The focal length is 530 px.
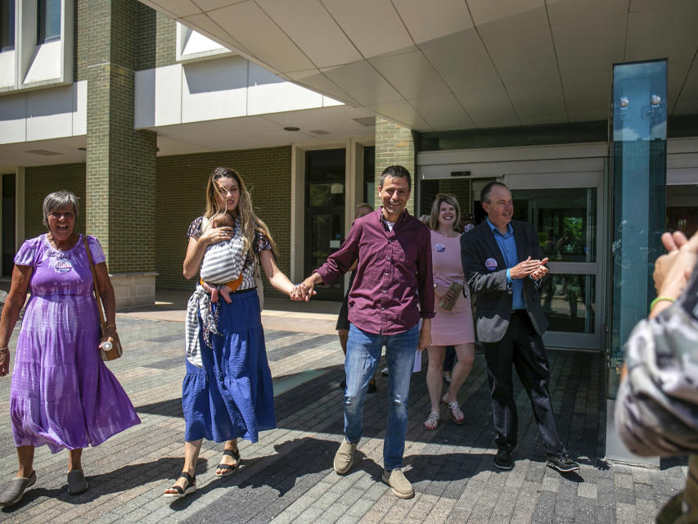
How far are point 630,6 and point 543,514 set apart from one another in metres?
3.70

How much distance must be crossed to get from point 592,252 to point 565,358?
5.09 feet

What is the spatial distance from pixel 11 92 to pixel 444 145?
11.4 metres

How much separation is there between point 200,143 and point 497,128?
8534 mm

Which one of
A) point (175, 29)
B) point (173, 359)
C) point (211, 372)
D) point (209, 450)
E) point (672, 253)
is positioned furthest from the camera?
point (175, 29)

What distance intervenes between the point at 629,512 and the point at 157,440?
336 centimetres

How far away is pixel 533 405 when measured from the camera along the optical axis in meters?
3.54

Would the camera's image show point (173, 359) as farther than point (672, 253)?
Yes

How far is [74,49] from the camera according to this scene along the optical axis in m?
12.6

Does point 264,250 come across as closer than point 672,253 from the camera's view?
No

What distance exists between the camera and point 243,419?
338 centimetres

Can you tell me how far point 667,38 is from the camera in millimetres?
4512

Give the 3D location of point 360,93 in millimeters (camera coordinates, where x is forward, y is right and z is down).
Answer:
(6354, 139, -2006)

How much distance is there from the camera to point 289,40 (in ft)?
16.5

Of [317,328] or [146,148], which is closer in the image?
[317,328]

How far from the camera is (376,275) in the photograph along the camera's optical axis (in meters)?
3.38

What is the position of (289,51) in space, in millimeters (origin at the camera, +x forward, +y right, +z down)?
(5257, -585, -2070)

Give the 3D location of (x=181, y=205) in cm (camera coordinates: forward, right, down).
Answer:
(1579, -491, -167)

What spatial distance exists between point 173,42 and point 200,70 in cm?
125

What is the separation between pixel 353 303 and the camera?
3.48m

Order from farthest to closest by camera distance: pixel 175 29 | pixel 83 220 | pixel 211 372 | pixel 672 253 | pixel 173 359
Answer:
1. pixel 83 220
2. pixel 175 29
3. pixel 173 359
4. pixel 211 372
5. pixel 672 253

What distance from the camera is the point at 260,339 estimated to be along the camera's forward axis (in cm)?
359

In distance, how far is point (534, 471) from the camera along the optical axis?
3.60 metres
